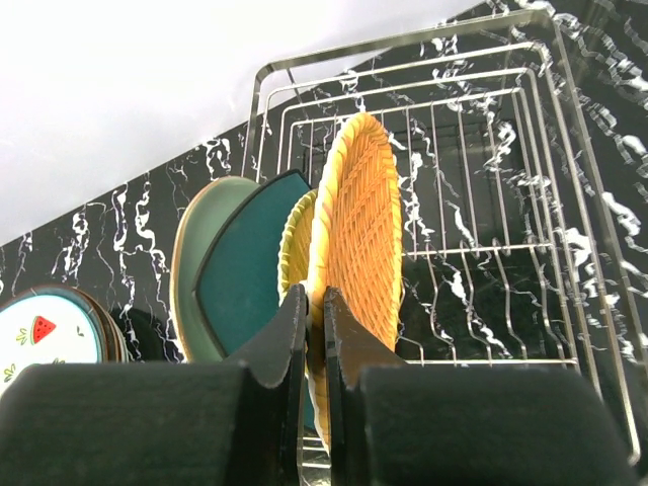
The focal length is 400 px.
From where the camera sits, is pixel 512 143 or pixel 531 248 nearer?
pixel 531 248

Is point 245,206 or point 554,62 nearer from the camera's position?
point 245,206

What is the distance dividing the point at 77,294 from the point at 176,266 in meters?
0.272

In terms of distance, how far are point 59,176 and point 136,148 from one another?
11.3 centimetres

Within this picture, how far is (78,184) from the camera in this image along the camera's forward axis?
56.9 centimetres

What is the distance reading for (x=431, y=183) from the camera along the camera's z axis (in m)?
0.461

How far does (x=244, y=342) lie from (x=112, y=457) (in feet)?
0.203

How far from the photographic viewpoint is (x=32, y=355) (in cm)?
45.2

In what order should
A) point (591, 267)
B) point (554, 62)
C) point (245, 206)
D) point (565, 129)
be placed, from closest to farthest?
point (245, 206)
point (591, 267)
point (565, 129)
point (554, 62)

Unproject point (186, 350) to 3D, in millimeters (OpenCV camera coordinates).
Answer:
(-91, 68, 257)

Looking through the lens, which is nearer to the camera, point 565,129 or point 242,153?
point 565,129

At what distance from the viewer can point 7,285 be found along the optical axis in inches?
22.94

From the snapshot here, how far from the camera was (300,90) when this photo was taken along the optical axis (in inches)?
22.16

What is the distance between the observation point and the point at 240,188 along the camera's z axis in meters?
0.328

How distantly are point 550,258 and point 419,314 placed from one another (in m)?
0.143

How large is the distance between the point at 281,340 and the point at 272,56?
49.2 centimetres

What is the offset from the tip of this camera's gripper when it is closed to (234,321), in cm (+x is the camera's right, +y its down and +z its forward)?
(-6.1, 3.3, 12.5)

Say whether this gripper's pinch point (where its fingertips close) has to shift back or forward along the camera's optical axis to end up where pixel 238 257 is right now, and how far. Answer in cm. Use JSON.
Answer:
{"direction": "forward", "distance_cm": 14.2}

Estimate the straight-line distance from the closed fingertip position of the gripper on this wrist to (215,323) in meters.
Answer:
0.135

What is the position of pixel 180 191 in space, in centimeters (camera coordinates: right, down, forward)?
(-20.5, -7.8, 55.9)

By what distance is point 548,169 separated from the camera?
0.430 metres

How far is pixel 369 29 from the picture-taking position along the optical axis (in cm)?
52.0

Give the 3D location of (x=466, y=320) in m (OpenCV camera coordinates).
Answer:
(0.142, 0.074, 0.396)

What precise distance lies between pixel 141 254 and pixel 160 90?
216 mm

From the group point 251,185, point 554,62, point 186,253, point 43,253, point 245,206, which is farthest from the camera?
point 43,253

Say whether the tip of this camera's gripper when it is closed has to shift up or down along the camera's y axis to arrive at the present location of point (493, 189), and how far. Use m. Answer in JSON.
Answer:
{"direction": "up", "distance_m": 0.083}

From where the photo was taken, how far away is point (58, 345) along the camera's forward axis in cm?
44.7
